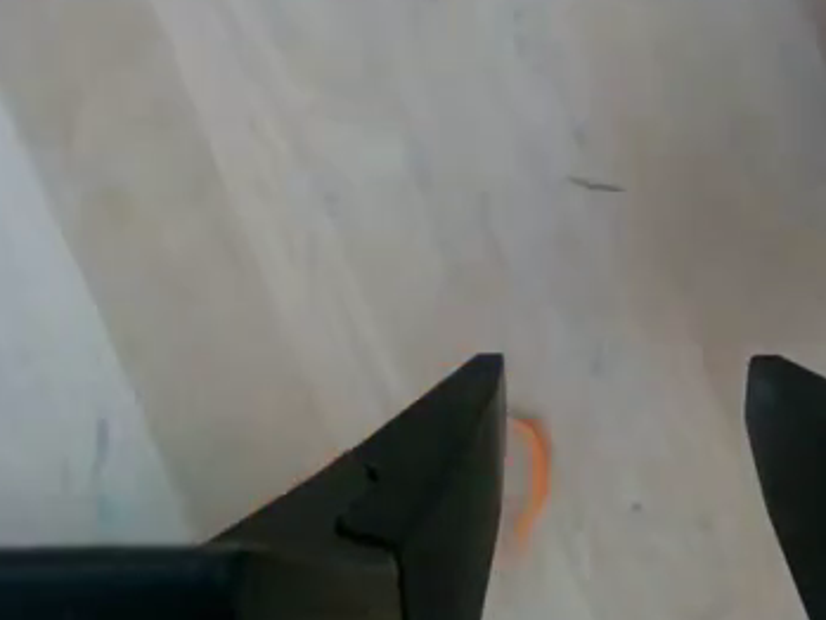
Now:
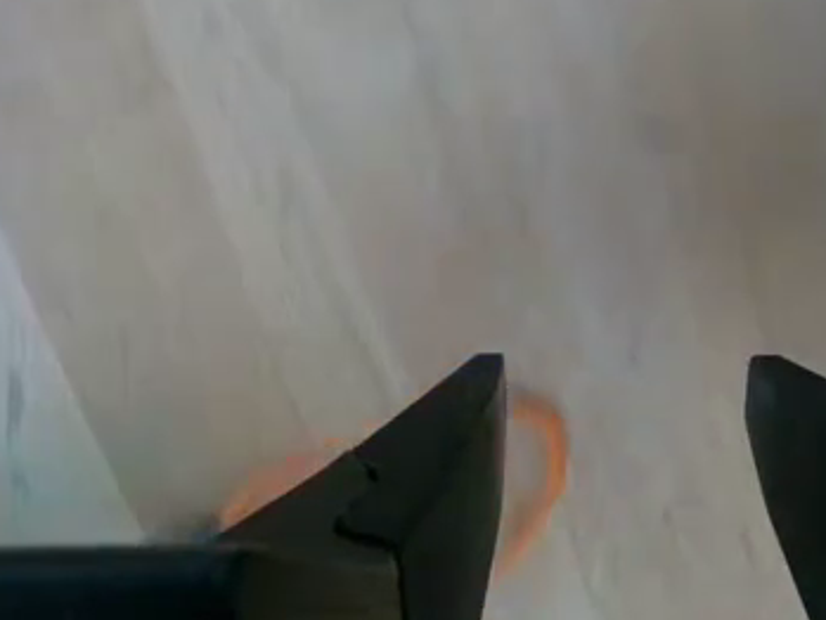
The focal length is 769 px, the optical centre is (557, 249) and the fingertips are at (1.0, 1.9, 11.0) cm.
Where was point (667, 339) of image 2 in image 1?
[626, 359]
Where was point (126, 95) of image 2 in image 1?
[187, 185]
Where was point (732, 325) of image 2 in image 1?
[678, 344]
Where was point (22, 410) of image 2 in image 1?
[108, 449]
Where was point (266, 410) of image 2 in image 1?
[305, 441]
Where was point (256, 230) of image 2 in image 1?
[291, 285]
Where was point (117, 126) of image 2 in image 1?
[180, 209]
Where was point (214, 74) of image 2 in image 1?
[253, 164]
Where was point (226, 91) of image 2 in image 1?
[263, 177]
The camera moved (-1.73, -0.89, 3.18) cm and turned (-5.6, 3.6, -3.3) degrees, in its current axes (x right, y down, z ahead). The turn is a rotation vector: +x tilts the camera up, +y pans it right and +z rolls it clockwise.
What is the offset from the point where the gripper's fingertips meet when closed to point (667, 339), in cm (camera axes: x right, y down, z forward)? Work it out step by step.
In image 1: (626, 359)
Lens distortion: small
Without the rotation = (626, 359) rotated by (5.6, -3.6, 3.3) degrees = (573, 285)
Shift in x = 573 − 667 = -94 px
Pixels from centre = 573 − 557 = 16 px
Depth = (focal length × move right − pixels from centre × move ahead) ÷ shift = (769 × (-1.73) − 16 × 3.18) ÷ (-94) = (-1330.37 − 50.88) ÷ (-94) = -1381.25 ÷ (-94) = 14.7 cm
Right of the camera = (x − centre x) × depth ÷ focal length = (667 − 557) × 14.7 ÷ 769 = 2.1 cm
Down from the camera = (y − centre y) × depth ÷ focal length = (339 − 249) × 14.7 ÷ 769 = 1.7 cm
Offset = (right, down, depth) − fingertips = (2.1, 1.7, 14.7) − (1.0, 1.9, 11.0) = (1.1, -0.2, 3.7) cm
Would the fingertips close on that exact spot? no
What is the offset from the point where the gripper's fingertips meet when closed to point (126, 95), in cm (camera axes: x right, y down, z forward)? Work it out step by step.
In image 1: (187, 185)
Lens distortion: small, but the shift is too small to rely on once the turn is undone
Depth ≈ 14.4 cm
Right of the camera = (x − centre x) × depth ÷ focal length = (126 − 557) × 14.4 ÷ 769 = -8.1 cm
Down from the camera = (y − centre y) × depth ÷ focal length = (95 − 249) × 14.4 ÷ 769 = -2.9 cm
Offset = (right, down, depth) − fingertips = (-8.1, -2.9, 14.4) − (1.0, 1.9, 11.0) = (-9.1, -4.8, 3.4) cm
Would the fingertips close on that exact spot? no
